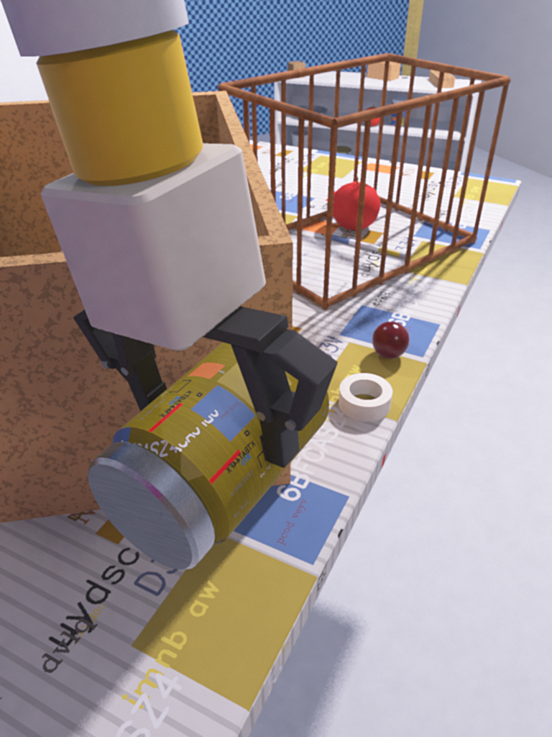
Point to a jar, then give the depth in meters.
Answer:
[190,464], 0.252 meters

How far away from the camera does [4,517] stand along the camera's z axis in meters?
0.470

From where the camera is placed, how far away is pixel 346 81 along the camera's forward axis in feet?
7.303

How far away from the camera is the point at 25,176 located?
2.262 feet

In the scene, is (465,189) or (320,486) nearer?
(320,486)

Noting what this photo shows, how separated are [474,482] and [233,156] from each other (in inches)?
63.06

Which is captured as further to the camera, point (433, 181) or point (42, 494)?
point (433, 181)

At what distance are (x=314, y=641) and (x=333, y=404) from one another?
91.8cm

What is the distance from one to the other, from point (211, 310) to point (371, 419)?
354mm

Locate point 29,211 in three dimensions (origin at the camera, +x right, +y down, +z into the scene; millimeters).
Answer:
(-295, -188, 714)

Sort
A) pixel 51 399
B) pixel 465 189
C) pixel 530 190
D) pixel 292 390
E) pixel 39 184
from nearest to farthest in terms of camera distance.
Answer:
pixel 292 390 → pixel 51 399 → pixel 39 184 → pixel 465 189 → pixel 530 190

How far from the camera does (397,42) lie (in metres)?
4.350

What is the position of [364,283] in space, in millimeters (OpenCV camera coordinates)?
(111, -106, 748)

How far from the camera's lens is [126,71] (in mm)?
186

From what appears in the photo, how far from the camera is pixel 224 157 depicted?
0.221m

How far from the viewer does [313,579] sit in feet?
1.412

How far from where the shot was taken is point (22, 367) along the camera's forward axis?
0.390m

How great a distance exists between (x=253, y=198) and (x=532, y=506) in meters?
1.445
